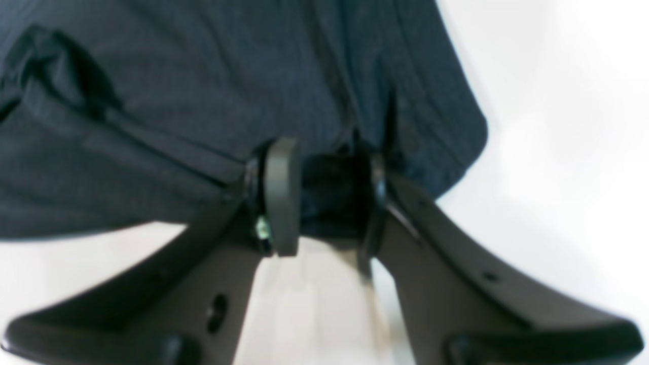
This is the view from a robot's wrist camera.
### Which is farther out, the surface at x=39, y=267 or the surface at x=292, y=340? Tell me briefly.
Probably the surface at x=39, y=267.

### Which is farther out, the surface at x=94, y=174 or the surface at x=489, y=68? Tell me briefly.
Probably the surface at x=94, y=174.

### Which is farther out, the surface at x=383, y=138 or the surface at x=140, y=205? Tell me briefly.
Probably the surface at x=140, y=205.

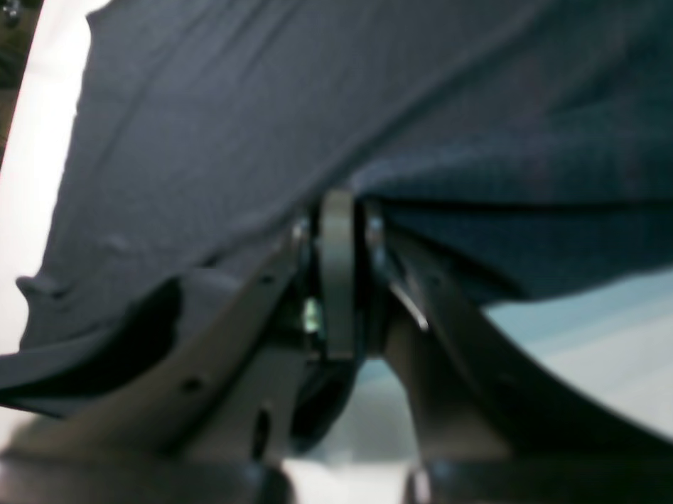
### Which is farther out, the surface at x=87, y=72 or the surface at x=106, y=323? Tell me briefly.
Probably the surface at x=87, y=72.

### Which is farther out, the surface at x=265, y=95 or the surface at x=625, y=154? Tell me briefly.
Probably the surface at x=265, y=95.

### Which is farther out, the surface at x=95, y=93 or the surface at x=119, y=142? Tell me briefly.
Probably the surface at x=95, y=93.

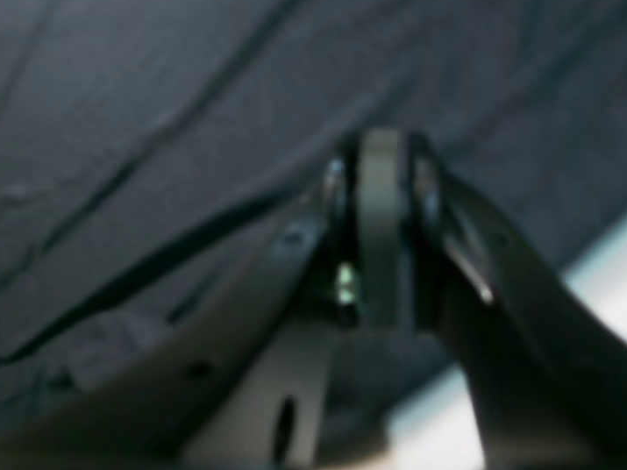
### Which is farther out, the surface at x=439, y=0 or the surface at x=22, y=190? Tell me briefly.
Probably the surface at x=22, y=190.

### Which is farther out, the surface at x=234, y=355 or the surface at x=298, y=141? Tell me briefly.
Probably the surface at x=298, y=141.

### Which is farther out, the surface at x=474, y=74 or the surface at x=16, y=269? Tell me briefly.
Probably the surface at x=16, y=269.

